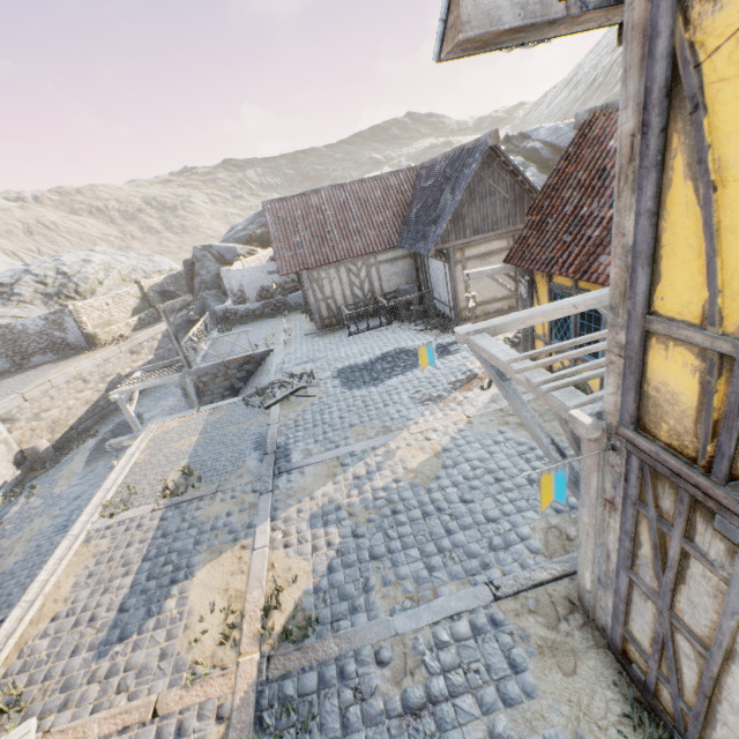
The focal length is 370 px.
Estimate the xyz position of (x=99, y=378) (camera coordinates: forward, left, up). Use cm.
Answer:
(2261, 1650, -53)

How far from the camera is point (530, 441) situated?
7574mm

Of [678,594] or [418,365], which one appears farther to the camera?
[418,365]

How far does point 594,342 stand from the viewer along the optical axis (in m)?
7.59

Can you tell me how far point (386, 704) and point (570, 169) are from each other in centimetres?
1040

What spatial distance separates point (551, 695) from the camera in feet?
13.0

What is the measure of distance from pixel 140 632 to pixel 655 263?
781 cm

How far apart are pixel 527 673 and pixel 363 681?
1.90 metres

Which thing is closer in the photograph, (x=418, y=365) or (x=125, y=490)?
(x=125, y=490)

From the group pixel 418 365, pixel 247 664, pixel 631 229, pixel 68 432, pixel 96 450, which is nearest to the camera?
pixel 631 229

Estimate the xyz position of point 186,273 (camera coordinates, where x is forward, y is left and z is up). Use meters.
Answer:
(32.69, 16.19, 8.53)

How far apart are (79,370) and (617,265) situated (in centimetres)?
2649

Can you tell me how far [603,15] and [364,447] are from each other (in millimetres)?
7632

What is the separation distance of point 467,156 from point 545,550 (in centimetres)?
1231

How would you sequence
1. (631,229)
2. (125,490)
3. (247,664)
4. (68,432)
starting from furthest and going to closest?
(68,432)
(125,490)
(247,664)
(631,229)

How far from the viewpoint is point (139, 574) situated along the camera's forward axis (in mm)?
6664

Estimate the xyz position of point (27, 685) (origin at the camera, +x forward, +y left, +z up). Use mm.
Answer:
(5281, 4893, -4514)

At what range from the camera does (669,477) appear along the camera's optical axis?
2676mm

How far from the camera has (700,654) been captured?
2.88 m

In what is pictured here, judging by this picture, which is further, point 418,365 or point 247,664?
point 418,365

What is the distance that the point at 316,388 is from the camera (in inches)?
473

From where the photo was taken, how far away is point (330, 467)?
823cm

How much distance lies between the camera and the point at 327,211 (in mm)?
17297
